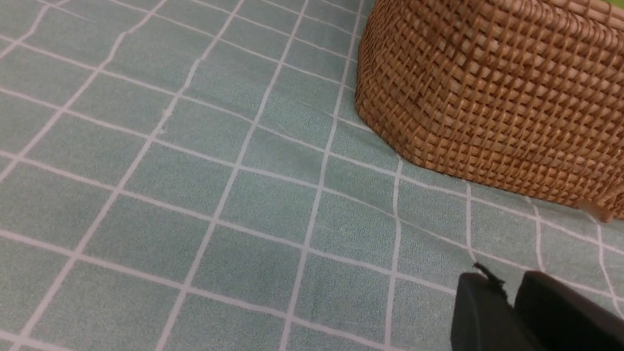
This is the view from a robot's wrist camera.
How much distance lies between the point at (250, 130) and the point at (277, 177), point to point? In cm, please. 4
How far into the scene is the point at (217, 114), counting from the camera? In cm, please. 28
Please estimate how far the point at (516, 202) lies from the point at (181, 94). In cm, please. 23
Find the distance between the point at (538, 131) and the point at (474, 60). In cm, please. 7
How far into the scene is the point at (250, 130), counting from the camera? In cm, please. 28
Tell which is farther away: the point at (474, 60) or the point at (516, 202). point at (516, 202)
